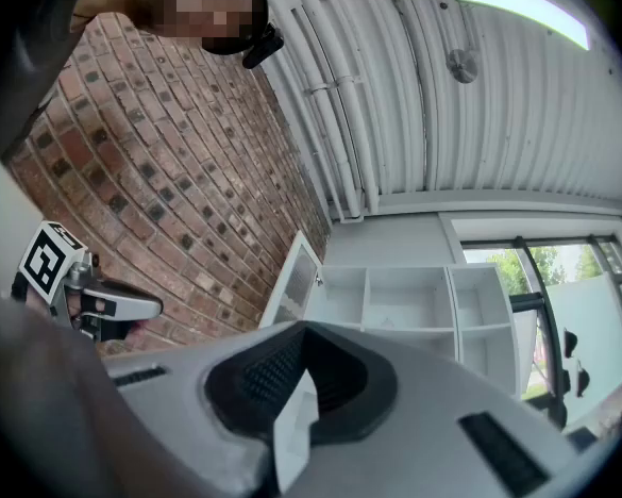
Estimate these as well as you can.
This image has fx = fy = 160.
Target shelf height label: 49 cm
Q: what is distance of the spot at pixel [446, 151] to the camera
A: approx. 39.0 inches
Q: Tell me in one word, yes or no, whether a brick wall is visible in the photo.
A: Yes
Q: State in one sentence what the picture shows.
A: The picture shows a fisheye view from a gripper of a room with a brick wall, a white cabinet with empty-looking shelves, and a white ridged ceiling.
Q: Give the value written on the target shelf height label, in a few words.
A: 49 cm
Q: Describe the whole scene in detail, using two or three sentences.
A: A wide fisheye view shows an indoor space with a red-brown brick wall on the left, a white corrugated ceiling with pipes above, and a white shelved cabinet with an open door in the middle. On the right, dark-framed windows look out on greenery. Pale gripper hardware with a black recess fills the foreground, and a gripper with a black-and-white square marker is at the left.
